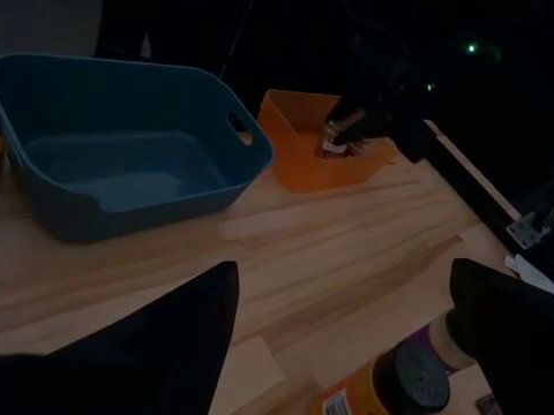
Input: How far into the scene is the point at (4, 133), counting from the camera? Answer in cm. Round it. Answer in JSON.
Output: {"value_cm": 28}
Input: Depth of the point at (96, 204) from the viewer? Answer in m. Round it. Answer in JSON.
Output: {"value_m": 0.27}
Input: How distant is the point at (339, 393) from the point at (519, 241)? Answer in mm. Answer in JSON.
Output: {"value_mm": 555}
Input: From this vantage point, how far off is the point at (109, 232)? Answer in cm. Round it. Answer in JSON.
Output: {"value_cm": 31}
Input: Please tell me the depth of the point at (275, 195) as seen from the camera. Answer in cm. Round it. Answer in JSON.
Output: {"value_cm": 46}
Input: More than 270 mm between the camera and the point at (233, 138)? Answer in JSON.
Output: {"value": true}
